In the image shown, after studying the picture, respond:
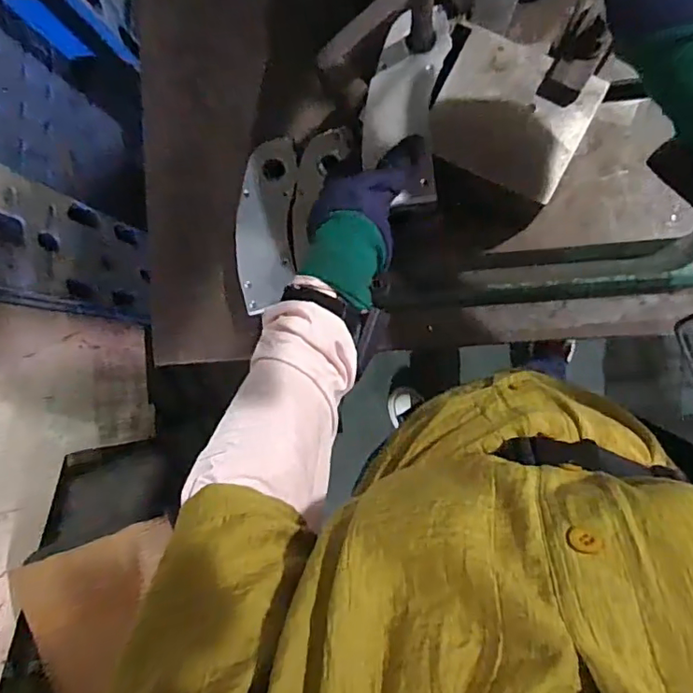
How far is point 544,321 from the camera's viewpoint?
1.970 feet

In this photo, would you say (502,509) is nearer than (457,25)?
Yes

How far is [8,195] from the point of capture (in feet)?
2.064

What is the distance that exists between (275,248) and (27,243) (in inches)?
12.89

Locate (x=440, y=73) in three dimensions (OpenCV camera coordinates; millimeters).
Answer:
(82, -238, 472)

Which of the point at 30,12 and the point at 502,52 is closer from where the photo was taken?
the point at 502,52

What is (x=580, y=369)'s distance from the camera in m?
1.245

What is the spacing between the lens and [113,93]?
996 mm

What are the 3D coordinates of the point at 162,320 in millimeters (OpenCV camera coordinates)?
(-225, -31, 659)

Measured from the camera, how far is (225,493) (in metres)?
0.352

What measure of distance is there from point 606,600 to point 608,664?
30 millimetres

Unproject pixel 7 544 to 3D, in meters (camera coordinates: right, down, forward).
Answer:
(-0.517, 0.303, 0.826)

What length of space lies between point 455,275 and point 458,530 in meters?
0.349

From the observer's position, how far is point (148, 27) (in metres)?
0.665

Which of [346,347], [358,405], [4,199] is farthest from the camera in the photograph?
[358,405]

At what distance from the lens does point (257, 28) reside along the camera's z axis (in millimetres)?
672

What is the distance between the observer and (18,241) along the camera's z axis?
648mm

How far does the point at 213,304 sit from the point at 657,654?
0.560 meters

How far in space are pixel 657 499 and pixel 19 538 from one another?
924mm

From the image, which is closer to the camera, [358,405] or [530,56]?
[530,56]

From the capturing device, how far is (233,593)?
0.933ft

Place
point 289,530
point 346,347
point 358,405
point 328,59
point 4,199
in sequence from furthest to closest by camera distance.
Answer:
1. point 358,405
2. point 4,199
3. point 328,59
4. point 346,347
5. point 289,530

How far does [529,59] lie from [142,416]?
108.5cm
